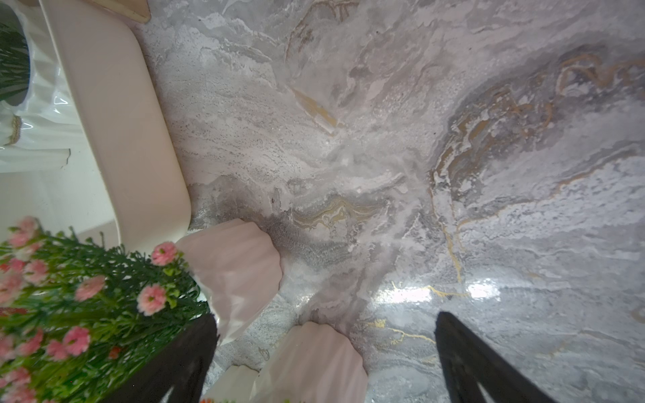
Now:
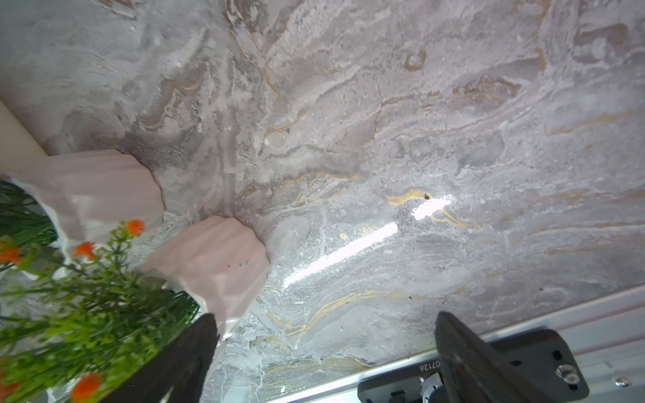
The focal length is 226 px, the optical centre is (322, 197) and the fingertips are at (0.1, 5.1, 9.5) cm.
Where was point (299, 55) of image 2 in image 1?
[500, 243]
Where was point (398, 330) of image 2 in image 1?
out of view
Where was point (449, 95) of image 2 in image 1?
out of view
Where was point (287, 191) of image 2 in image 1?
[419, 346]
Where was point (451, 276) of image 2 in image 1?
out of view
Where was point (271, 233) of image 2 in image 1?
[380, 369]
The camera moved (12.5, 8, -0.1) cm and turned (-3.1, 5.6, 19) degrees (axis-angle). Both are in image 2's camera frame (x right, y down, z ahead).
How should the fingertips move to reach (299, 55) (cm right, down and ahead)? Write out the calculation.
Match in image 1: (500, 243)
Lens distortion: small
Without the rotation = (500, 243) rotated by (3.1, -5.6, -19) degrees = (469, 175)
Disparity in x = 469 - 299 = 170 px
Pixels from centre = 469 - 322 = 147 px
Depth = (focal length * move right - pixels from centre * move ahead) / disparity = (226 * 12.5 - 147 * (-0.1)) / 170 = (2825 - (-14.7)) / 170 = 2839.7 / 170 = 16.7 cm
Right of the camera ~ -1.7 cm
Down from the camera ~ -9.8 cm
From the fingertips = (right, down, depth) - fingertips = (-1.7, -9.8, 16.7) - (0.1, 5.1, 9.5) = (-1.8, -14.9, 7.2) cm
Would the fingertips close on that exact spot? no
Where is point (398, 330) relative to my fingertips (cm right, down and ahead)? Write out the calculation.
Match in image 1: out of view, so can't triangulate
Depth by eye ~ 22.6 cm
Right of the camera ~ 7.6 cm
Down from the camera ~ 12.4 cm
From the fingertips = (right, down, depth) - fingertips = (7.6, 12.4, 22.6) - (0.1, 5.1, 9.5) = (7.5, 7.3, 13.1) cm
Would the fingertips close on that exact spot? no
